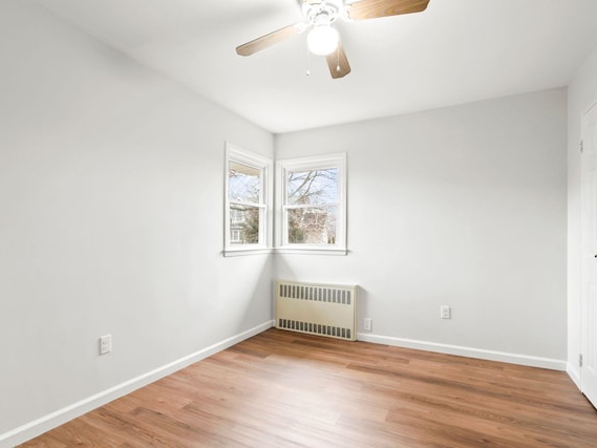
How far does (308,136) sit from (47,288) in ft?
10.1

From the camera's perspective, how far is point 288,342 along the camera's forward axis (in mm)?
3733

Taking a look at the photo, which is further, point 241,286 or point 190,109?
point 241,286

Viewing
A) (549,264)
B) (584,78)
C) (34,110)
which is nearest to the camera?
(34,110)

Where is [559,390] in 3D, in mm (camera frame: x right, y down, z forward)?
(1964, 1256, 2629)

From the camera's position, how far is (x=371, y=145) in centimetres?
385

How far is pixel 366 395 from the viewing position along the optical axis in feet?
8.27

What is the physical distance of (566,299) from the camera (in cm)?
303

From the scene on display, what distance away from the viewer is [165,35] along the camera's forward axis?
2.26 metres

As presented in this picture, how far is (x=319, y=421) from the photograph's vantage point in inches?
85.0

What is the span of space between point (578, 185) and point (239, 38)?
2778mm

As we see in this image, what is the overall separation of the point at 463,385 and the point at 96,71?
11.6ft

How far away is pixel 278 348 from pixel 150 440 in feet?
5.60

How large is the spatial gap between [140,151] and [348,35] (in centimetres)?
172

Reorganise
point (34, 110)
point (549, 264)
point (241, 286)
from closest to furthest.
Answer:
1. point (34, 110)
2. point (549, 264)
3. point (241, 286)

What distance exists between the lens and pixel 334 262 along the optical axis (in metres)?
4.01

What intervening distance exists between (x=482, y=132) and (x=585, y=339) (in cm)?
192

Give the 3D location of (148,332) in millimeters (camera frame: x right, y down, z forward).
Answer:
(-1180, 848, 2675)

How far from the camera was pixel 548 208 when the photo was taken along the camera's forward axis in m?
3.09

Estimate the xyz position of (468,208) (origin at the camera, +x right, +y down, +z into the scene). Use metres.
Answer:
(1.65, -0.15, 3.39)

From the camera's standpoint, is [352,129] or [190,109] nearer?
[190,109]

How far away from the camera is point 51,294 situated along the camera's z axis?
2.04 meters

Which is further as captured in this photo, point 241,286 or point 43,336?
point 241,286
